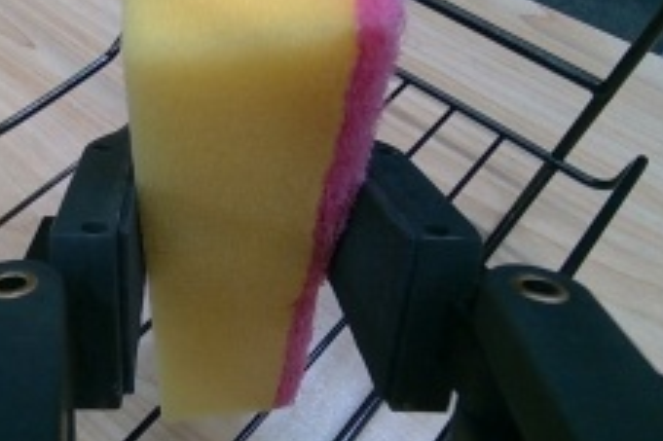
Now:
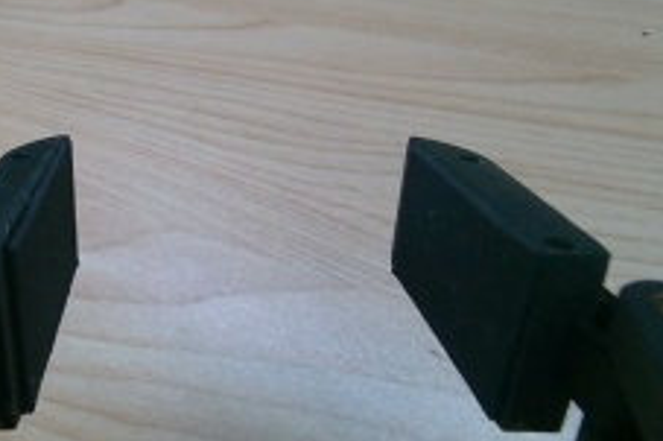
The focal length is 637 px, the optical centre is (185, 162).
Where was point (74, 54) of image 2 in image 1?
out of view
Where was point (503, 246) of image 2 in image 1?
on the gripper
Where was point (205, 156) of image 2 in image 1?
out of view
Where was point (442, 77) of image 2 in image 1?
out of view
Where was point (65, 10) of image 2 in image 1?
out of view
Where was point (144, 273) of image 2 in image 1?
out of view
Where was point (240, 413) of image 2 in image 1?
out of view
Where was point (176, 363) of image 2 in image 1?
out of view
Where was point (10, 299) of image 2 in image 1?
on the gripper
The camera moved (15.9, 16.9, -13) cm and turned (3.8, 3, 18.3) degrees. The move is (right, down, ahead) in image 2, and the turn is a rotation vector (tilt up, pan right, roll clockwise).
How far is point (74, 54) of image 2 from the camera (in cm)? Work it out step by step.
Match in image 1: out of view, so can't triangulate
Depth by eye ≈ 24.5 cm
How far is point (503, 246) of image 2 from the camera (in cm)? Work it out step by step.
Match in image 1: it moves with the camera, so can't triangulate
Depth by eye ≈ 7.5 cm
